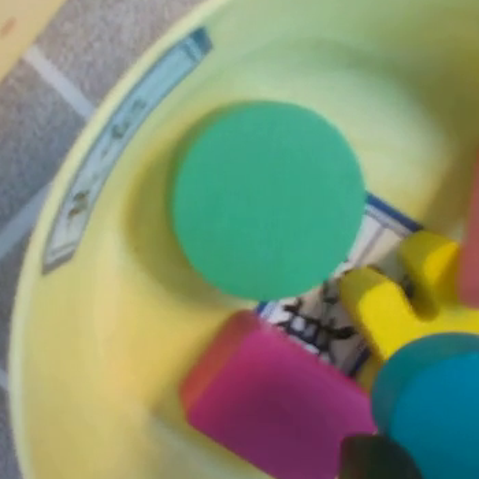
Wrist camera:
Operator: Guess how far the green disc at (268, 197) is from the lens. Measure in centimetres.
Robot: 13.9
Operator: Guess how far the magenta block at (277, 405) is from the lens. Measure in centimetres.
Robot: 15.1
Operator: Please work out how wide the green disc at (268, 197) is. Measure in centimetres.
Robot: 3.3
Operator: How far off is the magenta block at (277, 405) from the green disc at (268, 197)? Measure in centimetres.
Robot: 3.8
